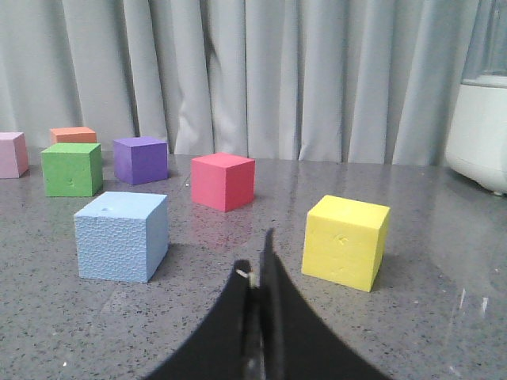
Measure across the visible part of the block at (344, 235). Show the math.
Real span ≈ 7.8 cm
Edges: (336, 282), (351, 200)
Span in the image = √((351 - 336)² + (282 - 200)²) = 83 px
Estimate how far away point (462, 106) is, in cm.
64.8
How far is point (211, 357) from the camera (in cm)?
6.8
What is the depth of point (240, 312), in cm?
8.3
